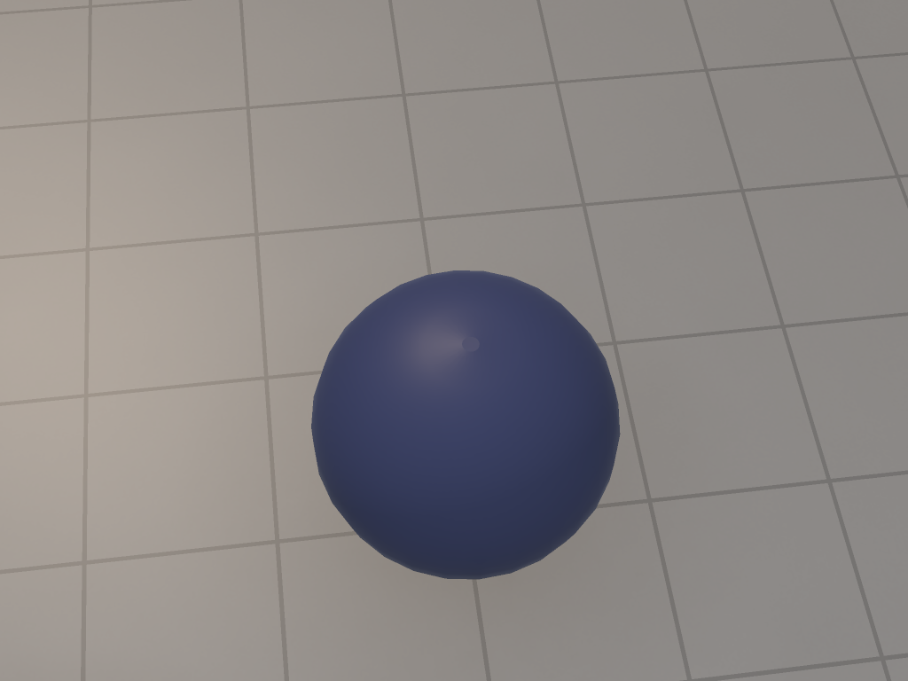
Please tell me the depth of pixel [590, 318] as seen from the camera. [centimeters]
30.1
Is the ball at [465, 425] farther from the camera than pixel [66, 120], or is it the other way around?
pixel [66, 120]
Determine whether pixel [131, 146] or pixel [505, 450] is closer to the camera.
pixel [505, 450]
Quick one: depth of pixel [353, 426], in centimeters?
23.4
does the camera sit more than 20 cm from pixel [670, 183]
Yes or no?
yes
